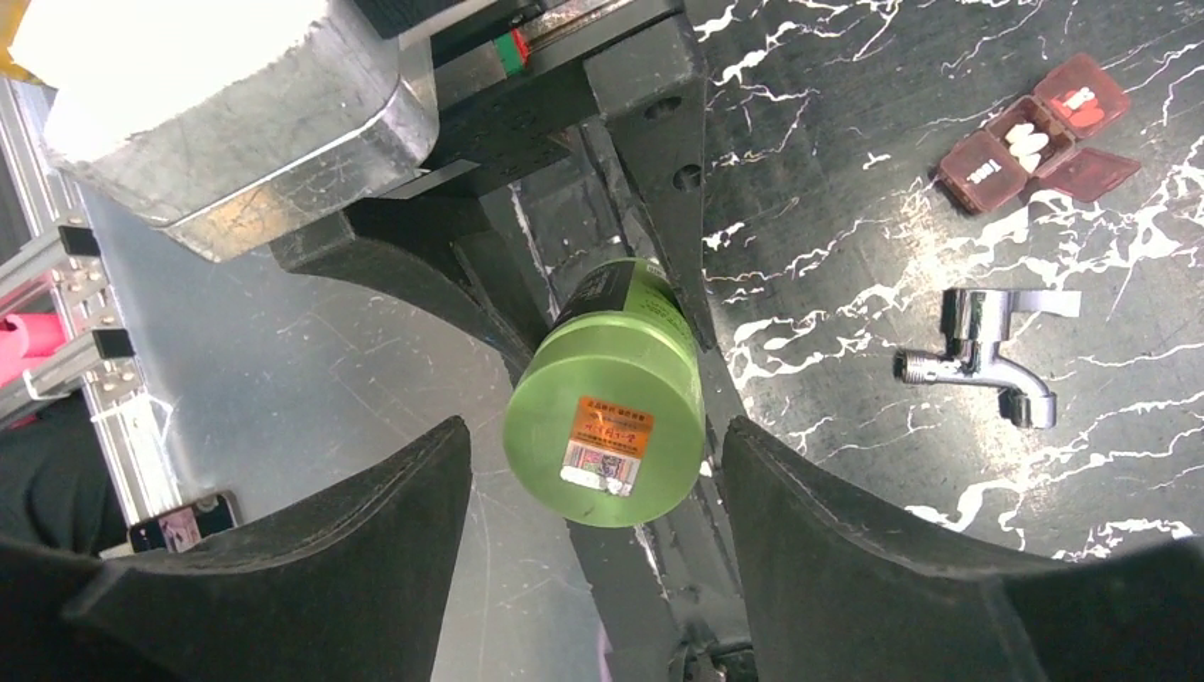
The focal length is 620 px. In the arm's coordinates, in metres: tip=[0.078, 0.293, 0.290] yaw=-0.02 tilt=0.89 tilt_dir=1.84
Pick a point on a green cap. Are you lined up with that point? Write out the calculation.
Green cap: at (602, 412)
Going straight down, the gripper lands at: (595, 426)
Offset right in the picture ≈ 0.003 m
Offset up in the picture ≈ 0.004 m
Picture right, in the arm's axes = (cos(yaw), sin(yaw)) = (cos(-0.02), sin(-0.02)) = (1.000, -0.020)
Picture up, in the arm's axes = (-sin(yaw), cos(yaw)) = (0.020, 1.000)
Move = offset right × picture right + offset up × picture up = 0.003 × (1.000, -0.020) + 0.004 × (0.020, 1.000) = (0.003, 0.004) m
Target = tip + move = (0.078, 0.293) + (0.003, 0.004) = (0.081, 0.297) m
Length of the move = √(0.003² + 0.004²) = 0.005 m
Lined up (within 0.02 m)? 0.005 < 0.02, so yes
